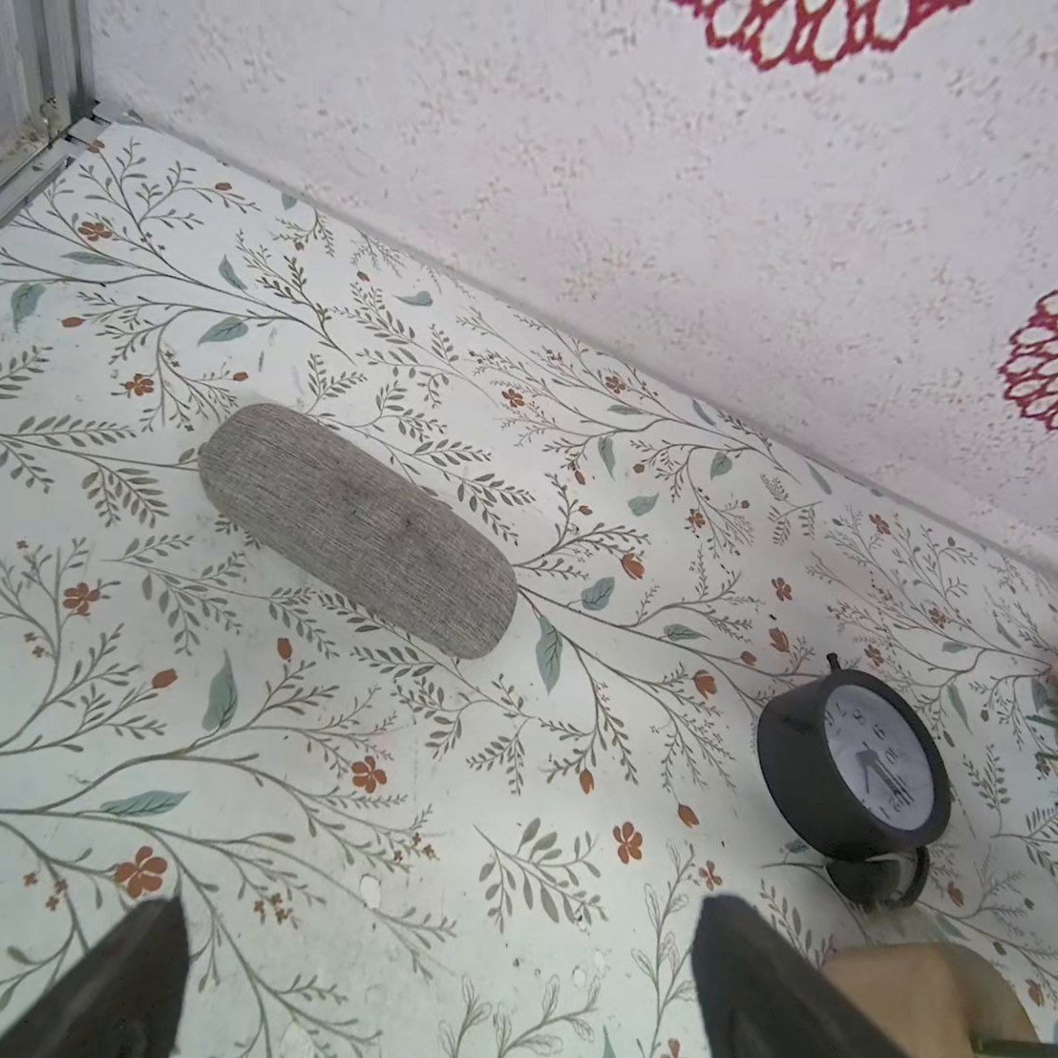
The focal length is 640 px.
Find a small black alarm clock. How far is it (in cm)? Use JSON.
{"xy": [855, 773], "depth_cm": 31.0}
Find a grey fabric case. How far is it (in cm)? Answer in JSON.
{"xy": [313, 498], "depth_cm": 28.3}
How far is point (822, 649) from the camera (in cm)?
39.8
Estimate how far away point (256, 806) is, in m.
0.250
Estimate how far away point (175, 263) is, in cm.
37.1
